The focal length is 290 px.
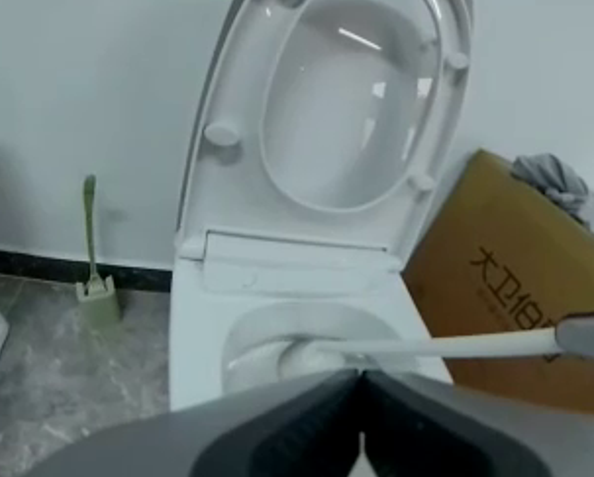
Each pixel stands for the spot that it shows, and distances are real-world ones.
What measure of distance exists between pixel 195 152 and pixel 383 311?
1.149 ft

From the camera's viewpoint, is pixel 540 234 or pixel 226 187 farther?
pixel 540 234

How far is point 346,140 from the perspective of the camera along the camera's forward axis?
0.433m

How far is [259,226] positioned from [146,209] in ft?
1.359

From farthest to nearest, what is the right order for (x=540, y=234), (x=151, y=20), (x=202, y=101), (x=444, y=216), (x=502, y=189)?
(x=444, y=216)
(x=502, y=189)
(x=540, y=234)
(x=151, y=20)
(x=202, y=101)

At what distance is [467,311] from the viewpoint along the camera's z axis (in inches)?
28.07

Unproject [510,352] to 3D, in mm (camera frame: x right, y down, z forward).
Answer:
(173, 98, 197)

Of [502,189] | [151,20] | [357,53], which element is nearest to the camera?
[357,53]

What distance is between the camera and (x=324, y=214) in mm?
433

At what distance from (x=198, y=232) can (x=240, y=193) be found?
0.083 meters

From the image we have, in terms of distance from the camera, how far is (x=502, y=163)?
26.00 inches

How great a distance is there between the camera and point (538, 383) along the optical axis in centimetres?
48.6

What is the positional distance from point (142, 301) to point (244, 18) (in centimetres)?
78.6

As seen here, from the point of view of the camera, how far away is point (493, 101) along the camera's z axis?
63.8 cm

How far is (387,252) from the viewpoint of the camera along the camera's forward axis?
0.509m

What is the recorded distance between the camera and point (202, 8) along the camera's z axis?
459mm

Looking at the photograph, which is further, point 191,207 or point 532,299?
point 532,299

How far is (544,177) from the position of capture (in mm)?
548

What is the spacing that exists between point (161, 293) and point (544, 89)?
1.293m

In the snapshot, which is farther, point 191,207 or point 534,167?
point 534,167

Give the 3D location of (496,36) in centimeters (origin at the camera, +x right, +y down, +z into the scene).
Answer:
(47.3, -50.6, 52.9)

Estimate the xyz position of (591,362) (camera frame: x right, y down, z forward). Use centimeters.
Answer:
(56.2, 25.9, 38.3)

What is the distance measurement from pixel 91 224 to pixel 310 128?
0.562 metres
